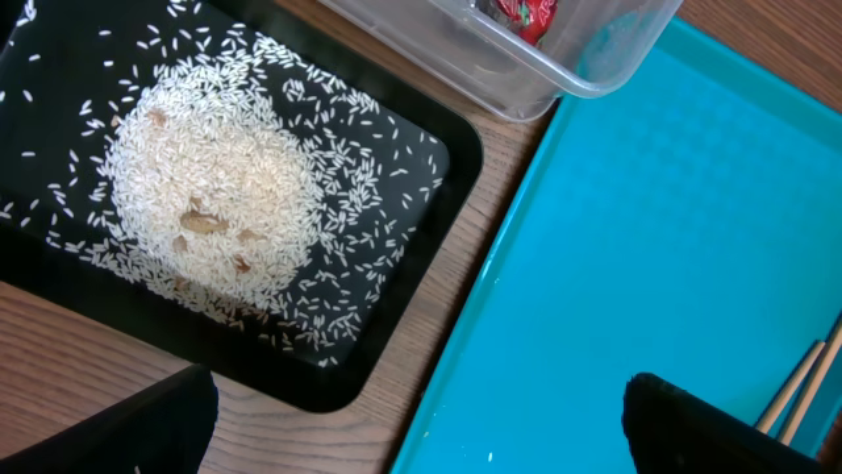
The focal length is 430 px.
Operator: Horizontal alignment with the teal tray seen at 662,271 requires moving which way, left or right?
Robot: right
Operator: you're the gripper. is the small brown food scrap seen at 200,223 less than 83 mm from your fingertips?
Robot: nope
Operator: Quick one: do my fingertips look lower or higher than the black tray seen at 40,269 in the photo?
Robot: lower
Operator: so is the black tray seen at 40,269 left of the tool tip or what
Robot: yep
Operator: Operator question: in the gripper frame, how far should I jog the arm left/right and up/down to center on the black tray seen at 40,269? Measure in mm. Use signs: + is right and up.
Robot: -213, -47
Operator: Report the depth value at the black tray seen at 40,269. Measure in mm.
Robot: 235
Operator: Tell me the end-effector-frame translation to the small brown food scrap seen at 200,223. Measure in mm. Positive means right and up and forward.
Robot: -131, -31, 159
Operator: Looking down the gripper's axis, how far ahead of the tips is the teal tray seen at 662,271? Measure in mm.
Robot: 190
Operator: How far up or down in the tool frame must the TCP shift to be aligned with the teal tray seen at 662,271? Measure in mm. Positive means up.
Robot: -82
